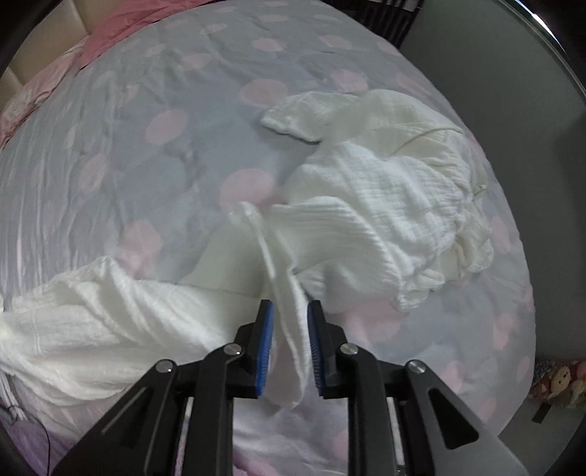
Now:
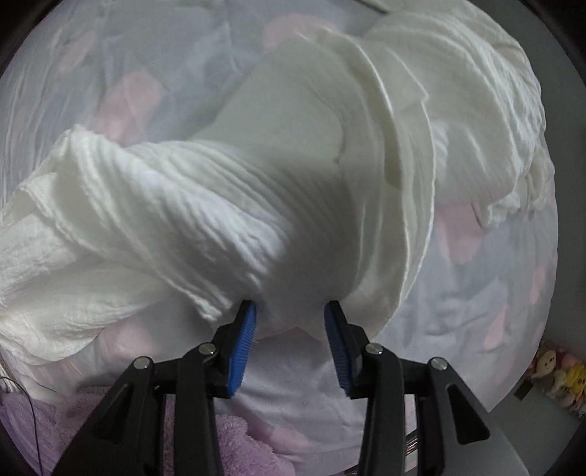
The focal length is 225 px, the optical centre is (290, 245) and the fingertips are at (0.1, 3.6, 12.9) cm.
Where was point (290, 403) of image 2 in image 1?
[258, 441]
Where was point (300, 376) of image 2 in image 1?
[260, 421]
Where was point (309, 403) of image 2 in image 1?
[272, 442]
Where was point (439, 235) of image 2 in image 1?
[354, 326]
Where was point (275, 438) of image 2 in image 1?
[251, 468]
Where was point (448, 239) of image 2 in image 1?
[364, 327]
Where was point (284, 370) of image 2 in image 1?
[249, 417]
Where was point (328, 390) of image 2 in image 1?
[283, 433]
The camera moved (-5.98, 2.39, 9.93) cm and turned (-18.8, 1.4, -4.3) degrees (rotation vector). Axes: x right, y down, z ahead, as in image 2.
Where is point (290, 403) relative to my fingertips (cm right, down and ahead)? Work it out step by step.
Same point in image 1: (258, 441)
Lens distortion: too large to triangulate
Depth: about 15.9 cm
Right of the camera: about 0.0 cm
Down from the camera: about 13.6 cm
Offset = (right, down, depth) - fingertips = (0.0, 13.6, 15.9) - (0.1, 3.6, 12.9) = (-0.1, 10.0, 3.0) cm
Between the fingers? no
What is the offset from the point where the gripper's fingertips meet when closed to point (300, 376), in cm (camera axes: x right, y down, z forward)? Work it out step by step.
Same point in image 1: (260, 421)
Lens distortion: too large to triangulate
Depth: about 15.6 cm
Right of the camera: about 0.8 cm
Down from the camera: about 10.4 cm
Offset = (right, down, depth) - fingertips = (0.8, 10.4, 15.6) - (0.1, 3.6, 12.9) = (0.7, 6.8, 2.7) cm
Between the fingers? no
